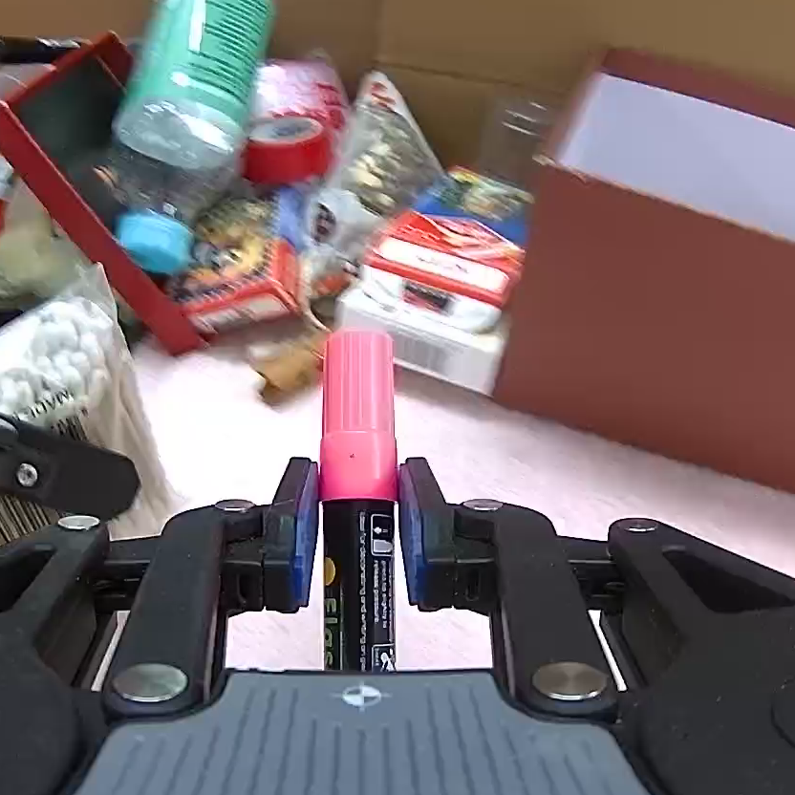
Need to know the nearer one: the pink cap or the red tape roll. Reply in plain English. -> The pink cap is the nearer one.
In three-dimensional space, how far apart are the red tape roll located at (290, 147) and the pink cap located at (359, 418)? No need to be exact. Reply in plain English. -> Approximately 0.20 m.
